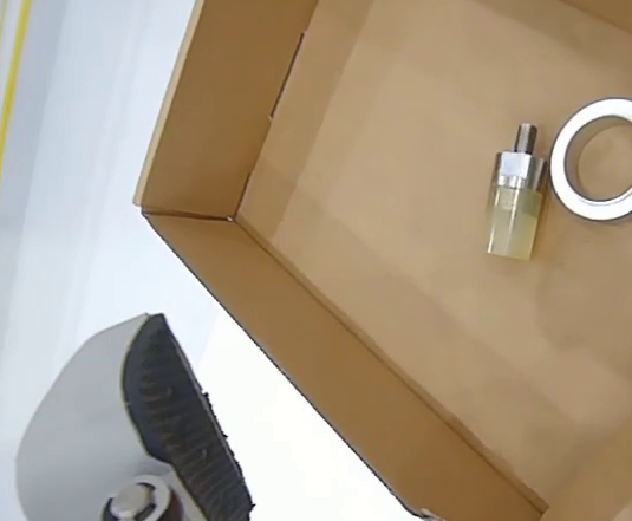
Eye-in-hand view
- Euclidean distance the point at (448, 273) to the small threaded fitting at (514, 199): 5.8 cm
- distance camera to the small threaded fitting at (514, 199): 24.7 cm
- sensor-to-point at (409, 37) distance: 31.1 cm
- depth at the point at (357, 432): 25.1 cm
